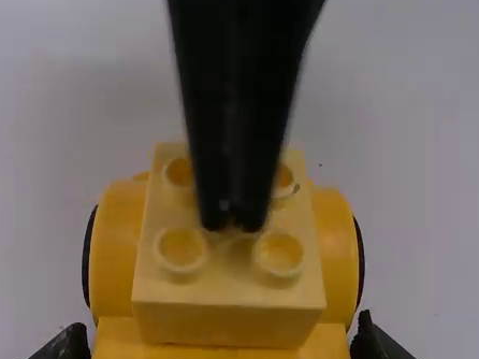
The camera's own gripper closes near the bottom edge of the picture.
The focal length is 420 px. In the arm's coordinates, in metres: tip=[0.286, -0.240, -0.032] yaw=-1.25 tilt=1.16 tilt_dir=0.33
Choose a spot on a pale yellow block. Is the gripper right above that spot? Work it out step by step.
Pale yellow block: at (229, 312)
Spot straight below the gripper: (213, 349)
Offset right in the image ≈ 0.004 m
Offset up in the image ≈ -0.004 m
Image right, in the arm's axes = (cos(yaw), sin(yaw)) = (cos(-1.25), sin(-1.25)) = (0.315, -0.949)
Image up, in the arm's axes = (-sin(yaw), cos(yaw)) = (0.949, 0.315)
Move = offset right × image right + offset up × image up = 0.004 × (0.315, -0.949) + (-0.004) × (0.949, 0.315) = (-0.003, -0.005) m
Goal = tip + move = (0.286, -0.240) + (-0.003, -0.005) = (0.283, -0.245) m
Distance to move = √((-0.003)² + (-0.005)²) = 0.006 m
Lined up (within 0.02 m)? 0.006 < 0.02, so yes
